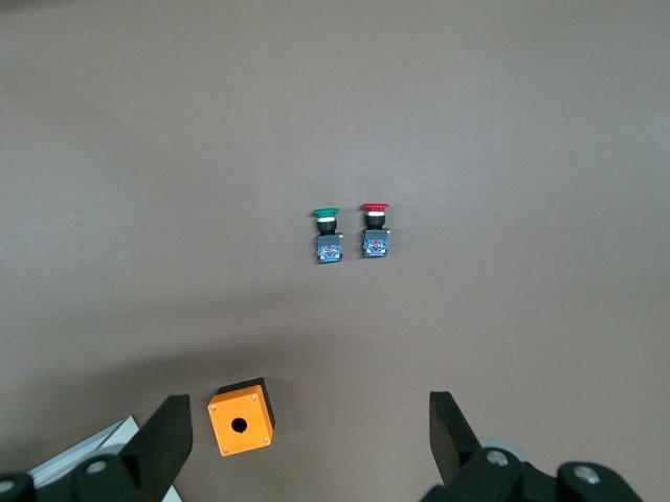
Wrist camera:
Input: whats the distance to the green button @ [327, 235] from the gripper fingers
Output: Looks like 16.9 inches.
Input: After going 27 inches forward, am I still short of the red button @ [375, 231]?
Output: No
Input: Up or down, going by the wrist camera, to point the end effector at the red button @ [375, 231]?
Output: Move the hand up.
